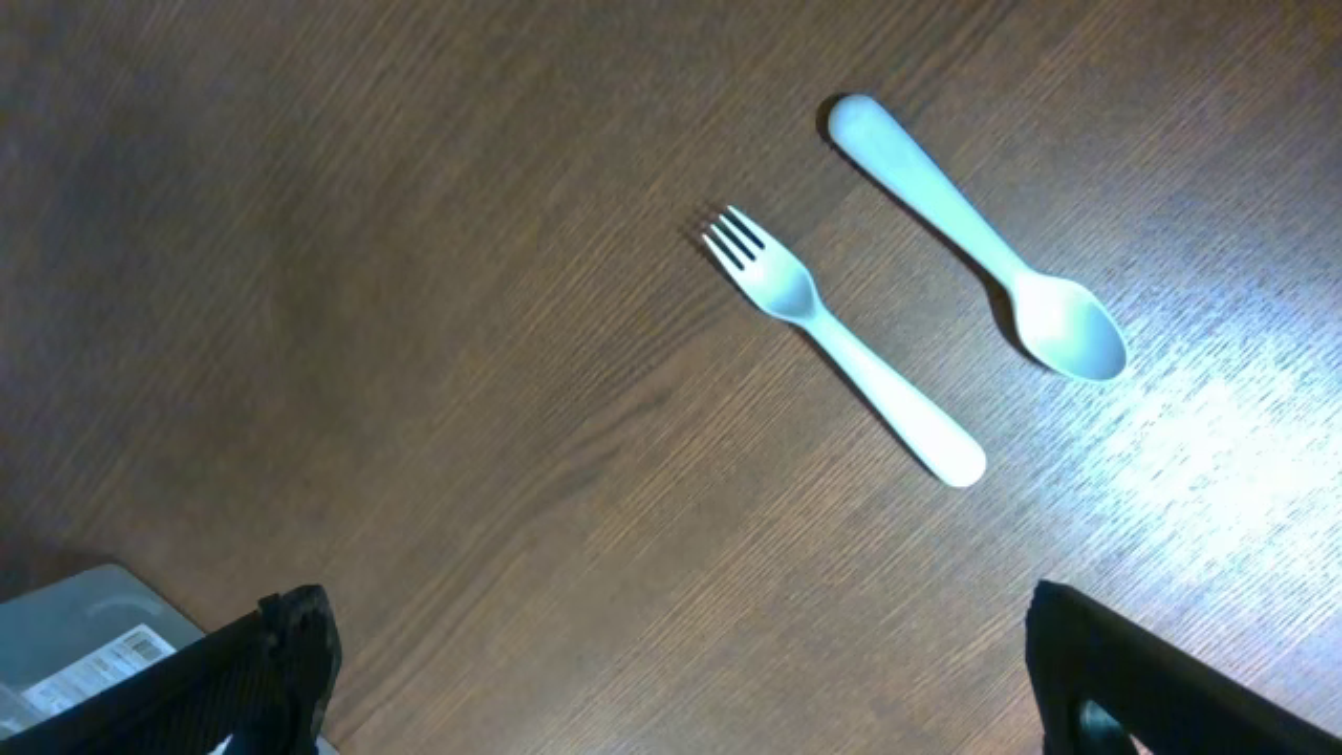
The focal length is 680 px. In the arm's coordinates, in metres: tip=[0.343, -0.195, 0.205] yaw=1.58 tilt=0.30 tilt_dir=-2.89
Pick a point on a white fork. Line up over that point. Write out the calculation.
White fork: at (770, 275)
Where the gripper would land: (703, 388)
Gap right in the picture ≈ 0.028 m
Gap up in the picture ≈ 0.051 m
Picture right, in the arm's axes = (cos(yaw), sin(yaw)) = (cos(1.58), sin(1.58)) = (-0.009, 1.000)
Picture up, in the arm's axes = (-sin(yaw), cos(yaw)) = (-1.000, -0.009)
Move = gap right · picture right + gap up · picture up = 0.028 · (-0.009, 1.000) + 0.051 · (-1.000, -0.009) = (-0.051, 0.028) m
Goal = tip + move = (0.343, -0.195) + (-0.051, 0.028) = (0.292, -0.167) m
Distance to move = √((-0.051)² + 0.028²) = 0.058 m
Lined up before moving (within 0.02 m)? 0.058 ≥ 0.02, so no
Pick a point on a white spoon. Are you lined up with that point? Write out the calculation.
White spoon: at (1070, 332)
Where the gripper would land: (703, 388)
Gap right in the picture ≈ 0.154 m
Gap up in the picture ≈ 0.028 m
Picture right, in the arm's axes = (cos(yaw), sin(yaw)) = (cos(1.58), sin(1.58)) = (-0.009, 1.000)
Picture up, in the arm's axes = (-sin(yaw), cos(yaw)) = (-1.000, -0.009)
Move = gap right · picture right + gap up · picture up = 0.154 · (-0.009, 1.000) + 0.028 · (-1.000, -0.009) = (-0.029, 0.154) m
Goal = tip + move = (0.343, -0.195) + (-0.029, 0.154) = (0.314, -0.041) m
Distance to move = √((-0.029)² + 0.154²) = 0.157 m
Lined up (within 0.02 m)? 0.157 ≥ 0.02, so no
